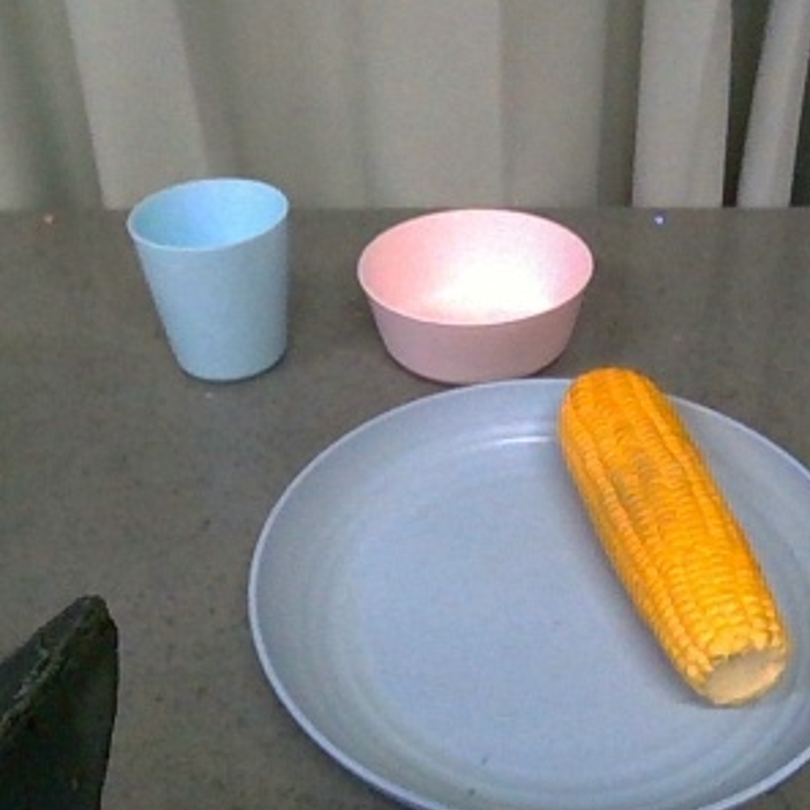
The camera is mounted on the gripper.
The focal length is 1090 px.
Operator: Would a 2 centimetres slot accommodate the corn widthwise?
Robot: no
Operator: What distance is the corn from the camera at in centimetres?
Robot: 38.4 centimetres from the camera.
